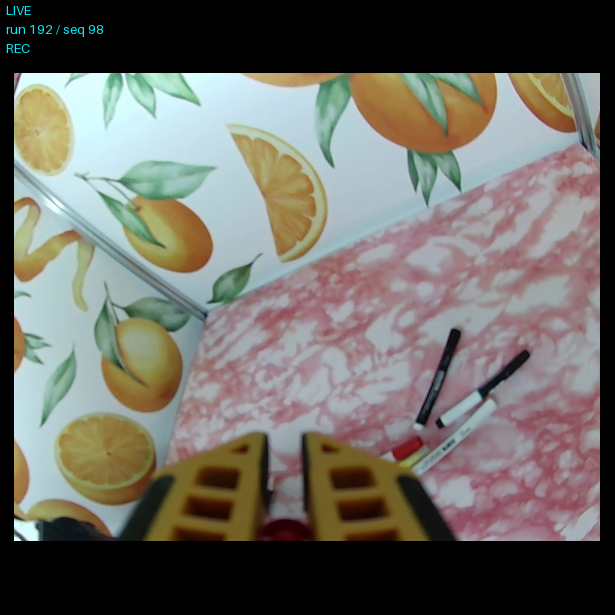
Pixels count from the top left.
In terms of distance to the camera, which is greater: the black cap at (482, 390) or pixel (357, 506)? the black cap at (482, 390)
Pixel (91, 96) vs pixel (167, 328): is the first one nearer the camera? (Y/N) Y
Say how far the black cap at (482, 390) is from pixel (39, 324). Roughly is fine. 926 millimetres
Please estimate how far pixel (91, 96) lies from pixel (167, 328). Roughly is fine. 709 millimetres
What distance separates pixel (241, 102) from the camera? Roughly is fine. 456 millimetres
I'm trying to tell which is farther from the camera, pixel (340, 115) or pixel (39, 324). pixel (39, 324)
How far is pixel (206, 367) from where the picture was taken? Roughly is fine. 782 millimetres
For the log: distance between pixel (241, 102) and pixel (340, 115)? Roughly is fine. 176 millimetres
